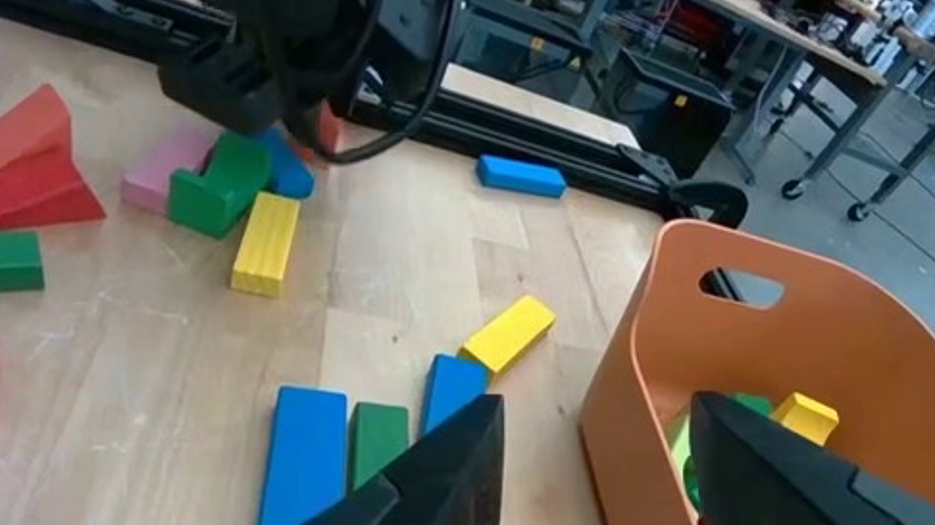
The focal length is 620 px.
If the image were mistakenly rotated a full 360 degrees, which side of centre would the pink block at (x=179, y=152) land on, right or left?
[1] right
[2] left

2

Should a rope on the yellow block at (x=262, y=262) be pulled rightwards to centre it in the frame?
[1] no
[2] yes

2

